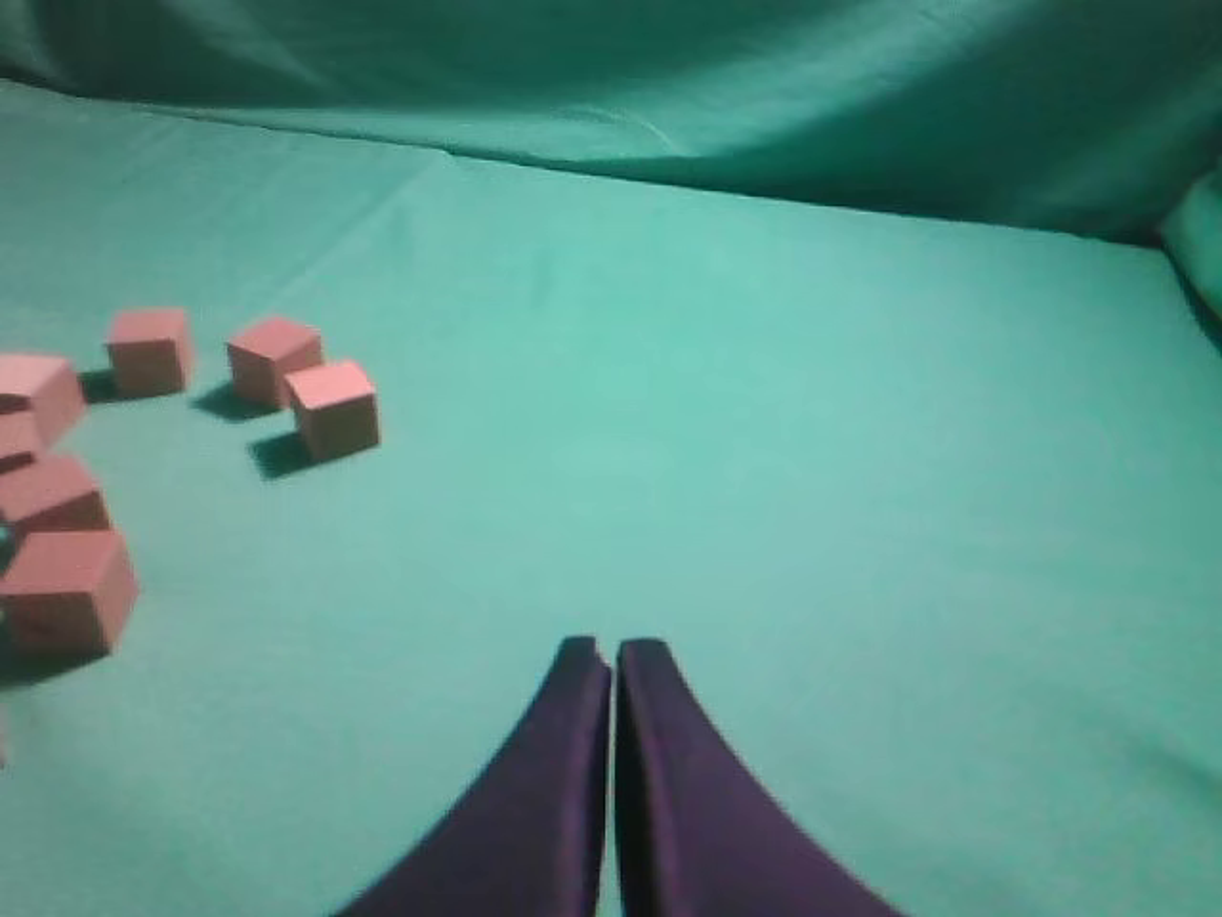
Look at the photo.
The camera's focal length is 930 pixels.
- How wide is the placed cube seen at x=333, y=396, so I know how far to open the claw? Round it.
- Just about 3 centimeters.
- How far does the pink wooden cube seen at x=273, y=348 lie from the point of view of this shot? Round it.
- The camera is 43 centimeters from the pink wooden cube seen at x=273, y=348.
- I'd like the distance from the camera to the placed cube seen at x=333, y=396. Round it.
- I'd say 40 centimeters.
